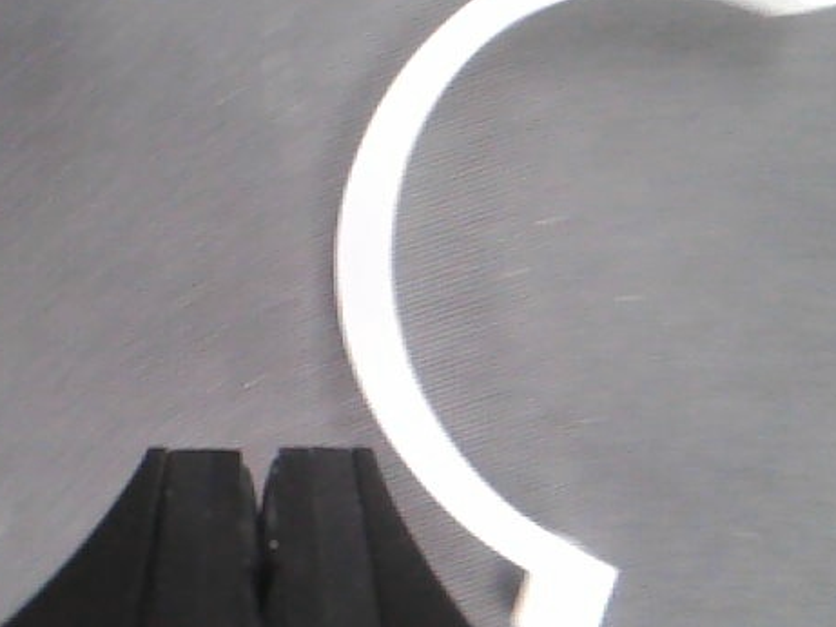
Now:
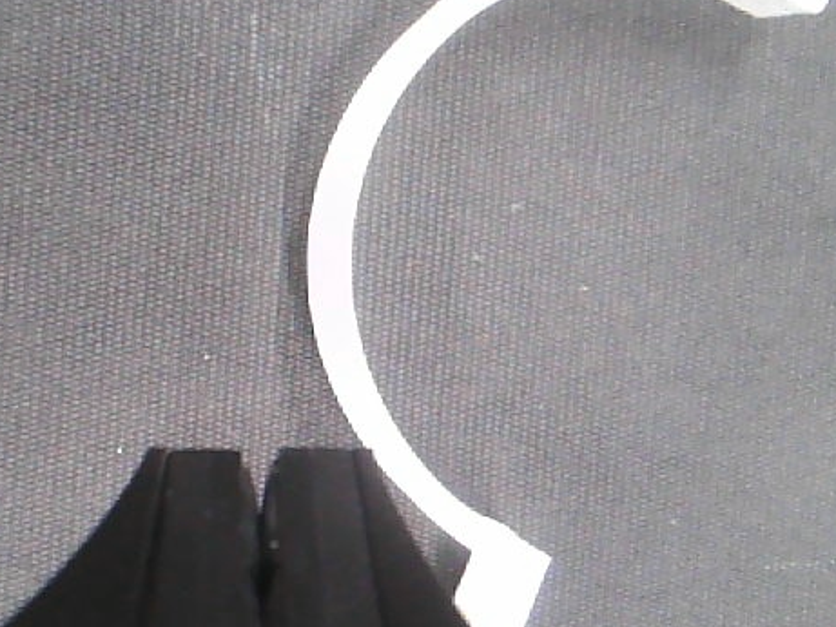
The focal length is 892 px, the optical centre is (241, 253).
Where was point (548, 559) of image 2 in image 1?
[615, 573]
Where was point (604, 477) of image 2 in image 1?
[664, 490]
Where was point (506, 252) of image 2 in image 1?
[541, 266]
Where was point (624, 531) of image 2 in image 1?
[691, 547]
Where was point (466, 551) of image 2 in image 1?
[526, 571]
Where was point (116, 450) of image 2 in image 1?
hidden
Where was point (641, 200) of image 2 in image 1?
[678, 206]
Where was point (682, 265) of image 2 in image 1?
[728, 269]
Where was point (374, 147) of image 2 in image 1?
[401, 172]
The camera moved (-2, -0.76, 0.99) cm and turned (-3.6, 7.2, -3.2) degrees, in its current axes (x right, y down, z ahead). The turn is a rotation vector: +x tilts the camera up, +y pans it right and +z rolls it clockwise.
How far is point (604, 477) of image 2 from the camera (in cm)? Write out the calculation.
In image 1: (664, 490)
Lens distortion: small
Without the rotation = (664, 490) rotated by (3.6, -7.2, 3.2) degrees = (518, 440)
Disparity in x = 518 - 604 = -86 px
Pixels from centre = 518 - 241 = 277 px
Depth = (focal length × move right - pixels from centre × move ahead) / disparity = (892 × (-2) - 277 × 0.99) / (-86) = (-1784 - 274.23) / (-86) = -2058.23 / (-86) = 23.9 cm
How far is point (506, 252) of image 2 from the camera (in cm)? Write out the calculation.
In image 1: (541, 266)
Lens distortion: small
Without the rotation = (541, 266) rotated by (3.6, -7.2, 3.2) degrees = (421, 224)
Disparity in x = 421 - 506 = -85 px
Pixels from centre = 421 - 241 = 180 px
Depth = (focal length × move right - pixels from centre × move ahead) / disparity = (892 × (-2) - 180 × 0.99) / (-85) = (-1784 - 178.2) / (-85) = -1962.2 / (-85) = 23.1 cm
